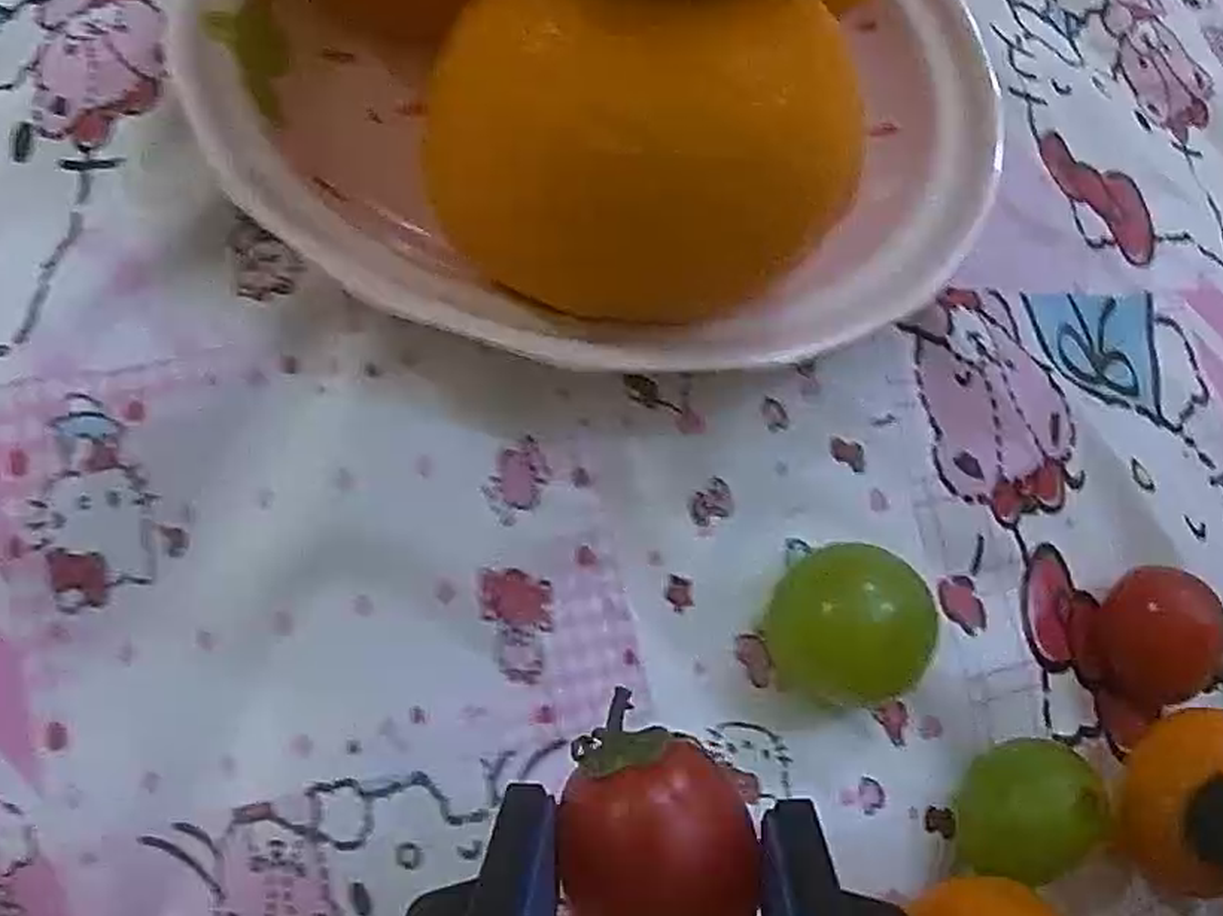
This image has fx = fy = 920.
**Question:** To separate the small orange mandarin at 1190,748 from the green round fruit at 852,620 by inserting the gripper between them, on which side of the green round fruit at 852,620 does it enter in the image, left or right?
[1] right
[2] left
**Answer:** 1

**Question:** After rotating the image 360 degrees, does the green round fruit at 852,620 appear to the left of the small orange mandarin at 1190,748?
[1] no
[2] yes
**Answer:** 2

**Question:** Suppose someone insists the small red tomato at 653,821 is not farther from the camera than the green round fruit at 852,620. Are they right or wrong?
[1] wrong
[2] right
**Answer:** 2

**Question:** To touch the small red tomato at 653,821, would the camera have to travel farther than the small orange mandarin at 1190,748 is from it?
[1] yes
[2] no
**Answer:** 2

